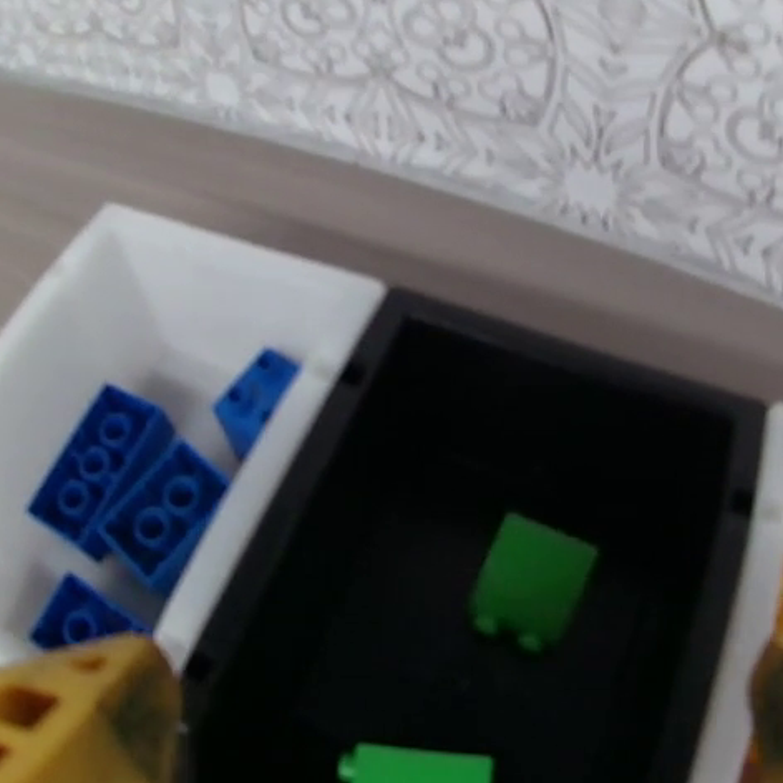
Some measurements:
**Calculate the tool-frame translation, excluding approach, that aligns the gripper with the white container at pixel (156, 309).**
Left 129 mm; down 22 mm.

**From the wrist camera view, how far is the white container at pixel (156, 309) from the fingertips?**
Roughly 221 mm.

